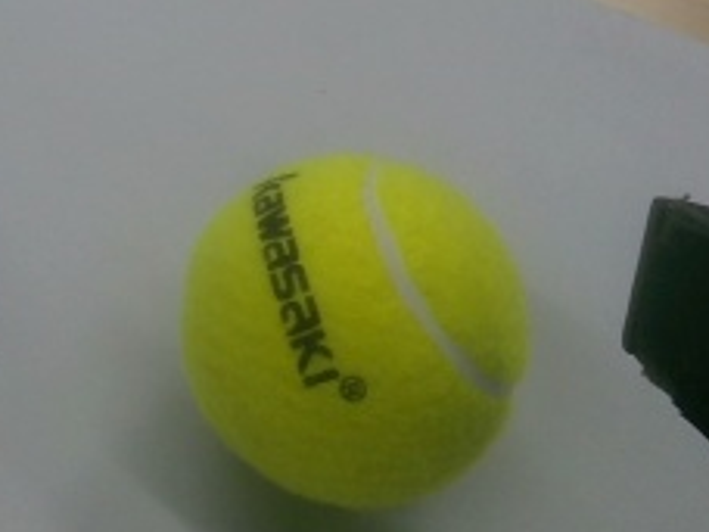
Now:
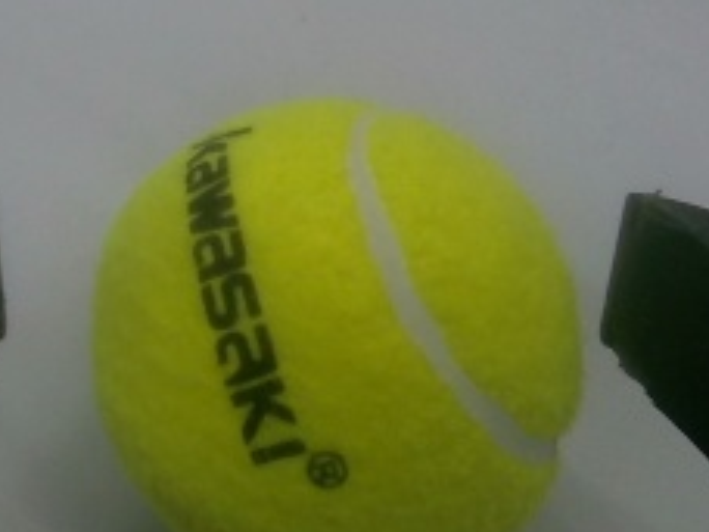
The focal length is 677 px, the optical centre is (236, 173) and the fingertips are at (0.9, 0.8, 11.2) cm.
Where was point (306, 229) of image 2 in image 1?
[337, 236]
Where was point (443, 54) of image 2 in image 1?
[441, 121]
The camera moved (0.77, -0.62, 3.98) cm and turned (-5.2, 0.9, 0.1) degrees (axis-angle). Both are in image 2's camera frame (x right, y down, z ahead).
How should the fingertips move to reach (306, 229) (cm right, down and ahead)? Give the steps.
In image 1: (337, 236)
Lens distortion: small
Corrected for the turn = (337, 236) rotated by (5.2, -0.9, -0.1) degrees = (326, 174)
Parallax in y = 174 - 229 = -55 px
Pixels from centre = 174 - 173 = 1 px
Depth = (focal length · move down - pixels from centre · move ahead) / parallax = (677 · (-0.62) - 1 · 3.98) / (-55) = (-419.74 - 3.98) / (-55) = -423.72 / (-55) = 7.7 cm
Right of the camera = (x - centre x) · depth / focal length = (306 - 236) · 7.7 / 677 = 0.8 cm
Down from the camera = (y - centre y) · depth / focal length = (229 - 173) · 7.7 / 677 = 0.6 cm
Offset = (right, down, depth) - fingertips = (0.8, 0.6, 7.7) - (0.9, 0.8, 11.2) = (-0.1, -0.2, -3.5) cm
Between the fingers? maybe
